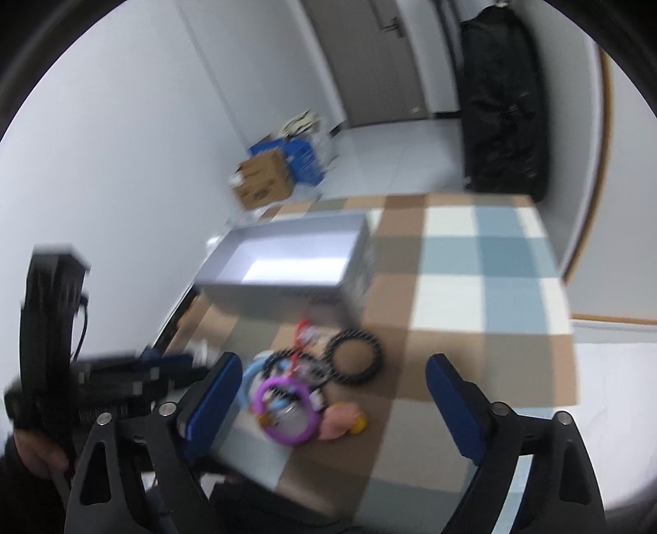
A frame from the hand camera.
(1) Any idea how far the point at [399, 261] is from the point at [179, 212], in inches?
Solution: 41.7 in
(2) Looking at this photo, what's the depth of the point at [129, 186], in inches?
Solution: 27.3 in
(3) Depth to the point at [363, 96], please. (in inches)
Solution: 76.2 in
(4) ok so the point at [258, 201] and the point at [399, 261], which one is further away from the camera in this shot
Solution: the point at [258, 201]
(5) Can you tell how far the point at [179, 212] is from the camera, in inches?
Solution: 36.9 in
(6) If I'm looking through this camera, how far away is the point at [196, 255], in inches?
Solution: 41.3 in
(7) What distance separates the point at [372, 258] from the camera, in inches?
Solution: 9.9 in
